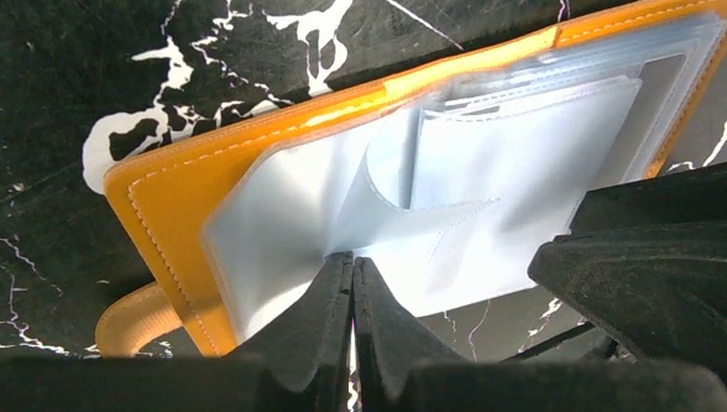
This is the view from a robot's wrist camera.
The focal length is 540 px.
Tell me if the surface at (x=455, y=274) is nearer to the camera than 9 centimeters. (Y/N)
N

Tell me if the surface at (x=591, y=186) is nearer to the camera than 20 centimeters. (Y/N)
Y

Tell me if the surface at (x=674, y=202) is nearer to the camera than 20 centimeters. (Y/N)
Y

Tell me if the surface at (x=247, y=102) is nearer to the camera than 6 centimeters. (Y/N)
N

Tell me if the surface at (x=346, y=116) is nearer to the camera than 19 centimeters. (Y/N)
Y

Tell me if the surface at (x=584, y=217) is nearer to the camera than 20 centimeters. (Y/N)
Y

